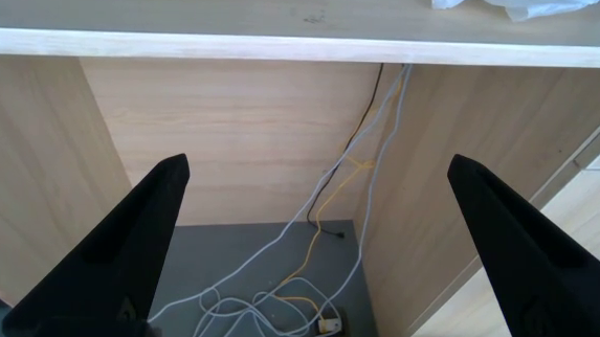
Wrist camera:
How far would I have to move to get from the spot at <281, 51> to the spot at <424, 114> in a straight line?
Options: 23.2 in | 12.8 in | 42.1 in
23.2 in

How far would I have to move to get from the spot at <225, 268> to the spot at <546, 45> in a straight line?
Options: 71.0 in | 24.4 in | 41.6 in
41.6 in

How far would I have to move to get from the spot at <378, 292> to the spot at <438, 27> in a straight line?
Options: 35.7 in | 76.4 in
35.7 in

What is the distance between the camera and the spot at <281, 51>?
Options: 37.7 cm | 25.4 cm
25.4 cm

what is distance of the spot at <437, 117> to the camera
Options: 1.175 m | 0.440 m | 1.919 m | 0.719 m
0.719 m

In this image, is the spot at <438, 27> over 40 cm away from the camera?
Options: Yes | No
No

